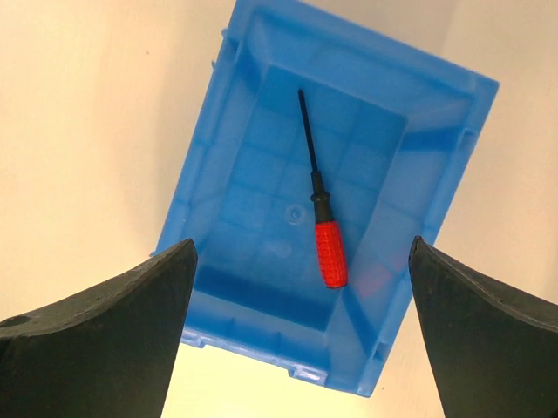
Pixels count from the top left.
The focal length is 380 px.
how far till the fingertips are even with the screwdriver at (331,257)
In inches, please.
Approx. 3.3 inches.

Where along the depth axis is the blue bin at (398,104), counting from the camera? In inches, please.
The depth is 11.6 inches.

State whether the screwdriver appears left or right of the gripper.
Right, I think.

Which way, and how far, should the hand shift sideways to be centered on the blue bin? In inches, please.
Just about 2.9 inches right.

